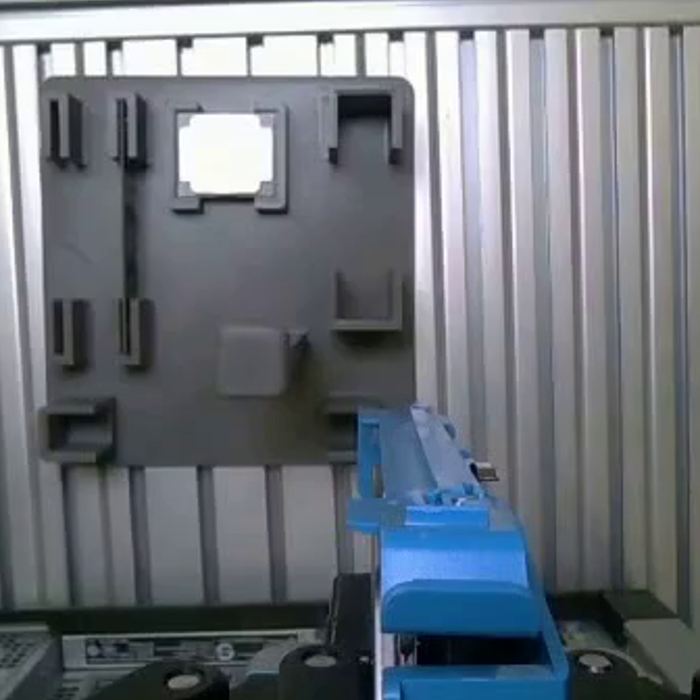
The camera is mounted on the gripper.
**What's the minimum gripper opening that fits around the chip located at <226, 155>?**
50 mm

**What's the distance to the chip located at <226, 155> from the camera position?**
445 mm

